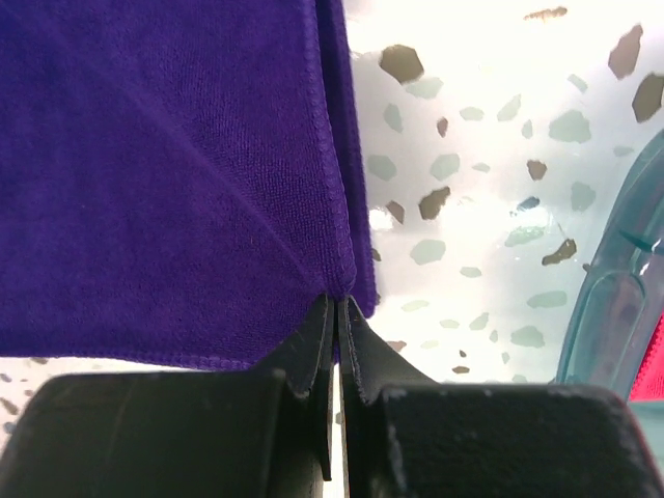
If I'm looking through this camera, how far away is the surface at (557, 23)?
approximately 17.6 centimeters
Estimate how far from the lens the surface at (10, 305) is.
approximately 21.9 centimeters
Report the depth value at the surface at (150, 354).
approximately 20.7 centimeters
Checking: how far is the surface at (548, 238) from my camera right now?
approximately 21.5 centimeters
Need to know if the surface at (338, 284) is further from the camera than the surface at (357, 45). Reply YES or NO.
NO
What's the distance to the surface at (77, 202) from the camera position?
approximately 20.9 centimeters
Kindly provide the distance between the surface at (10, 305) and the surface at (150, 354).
approximately 8.6 centimeters
